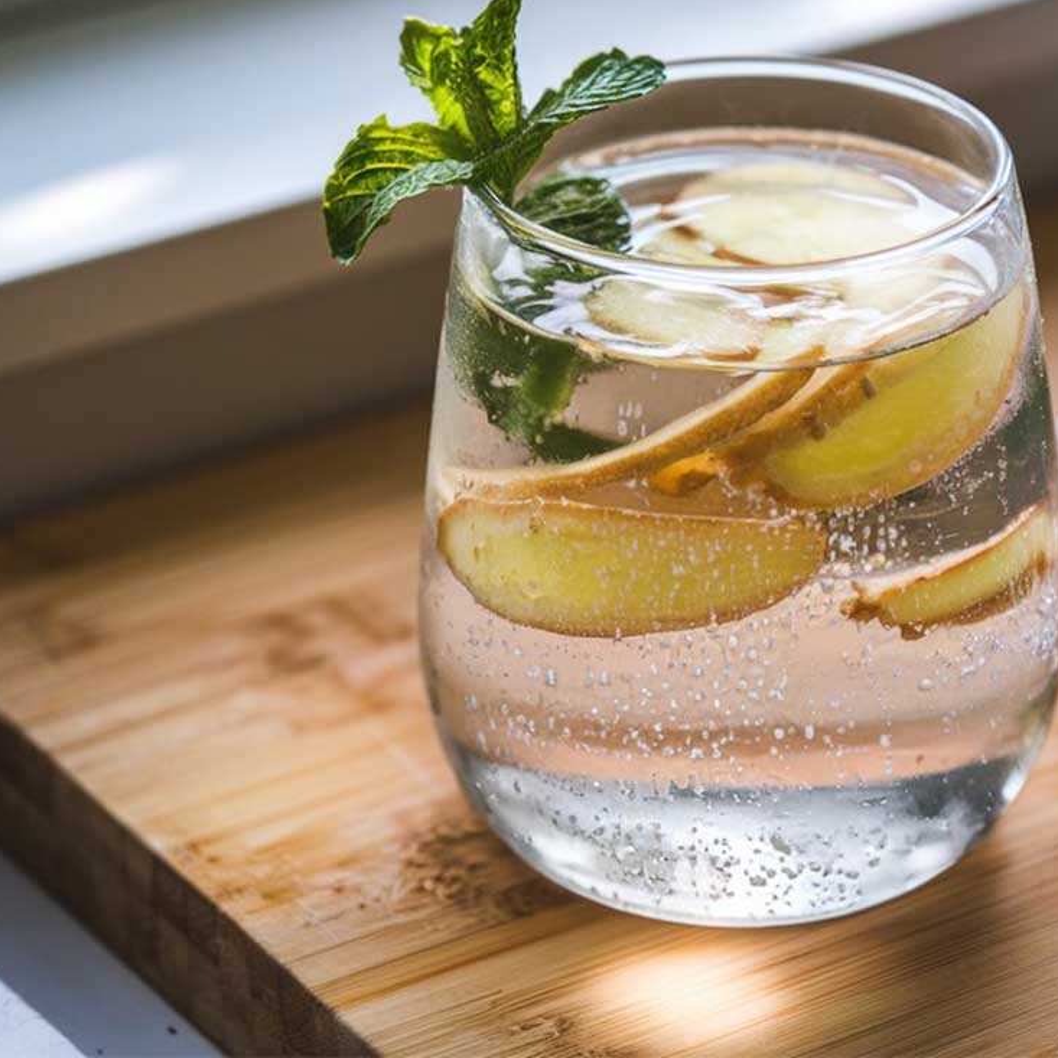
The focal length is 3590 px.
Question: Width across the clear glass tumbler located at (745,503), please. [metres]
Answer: 0.084 metres

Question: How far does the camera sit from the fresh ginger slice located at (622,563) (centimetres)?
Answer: 47.1 centimetres

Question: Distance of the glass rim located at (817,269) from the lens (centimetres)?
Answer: 46.3 centimetres

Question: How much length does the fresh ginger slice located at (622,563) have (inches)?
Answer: 1.9 inches

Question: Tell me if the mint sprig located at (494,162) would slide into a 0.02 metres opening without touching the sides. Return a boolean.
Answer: false

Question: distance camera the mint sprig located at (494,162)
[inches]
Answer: 19.3 inches

